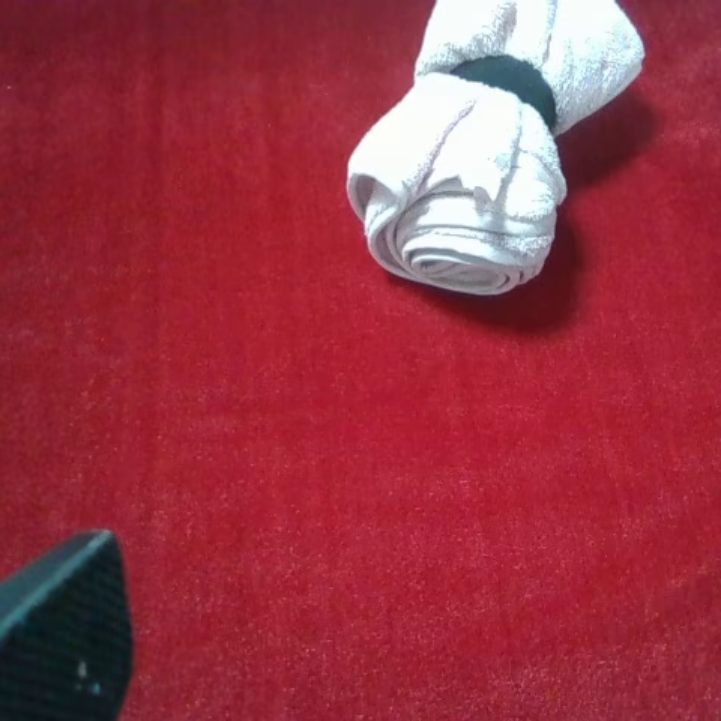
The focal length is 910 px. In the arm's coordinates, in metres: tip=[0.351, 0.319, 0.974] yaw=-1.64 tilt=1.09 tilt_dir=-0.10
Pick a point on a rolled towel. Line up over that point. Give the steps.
Rolled towel: at (469, 167)
Where the gripper would land: below the picture
Offset right in the picture ≈ 0.010 m
Offset up in the picture ≈ 0.232 m
Picture right, in the arm's axes = (cos(yaw), sin(yaw)) = (cos(-1.64), sin(-1.64)) = (-0.069, -0.998)
Picture up, in the arm's axes = (-sin(yaw), cos(yaw)) = (0.998, -0.069)
Move = offset right * picture right + offset up * picture up = 0.010 * (-0.069, -0.998) + 0.232 * (0.998, -0.069) = (0.231, -0.026) m
Target = tip + move = (0.351, 0.319) + (0.231, -0.026) = (0.582, 0.293) m
Distance to move = sqrt(0.231^2 + (-0.026)^2) = 0.232 m
Lined up already (within 0.02 m)? 0.232 >= 0.02, so no
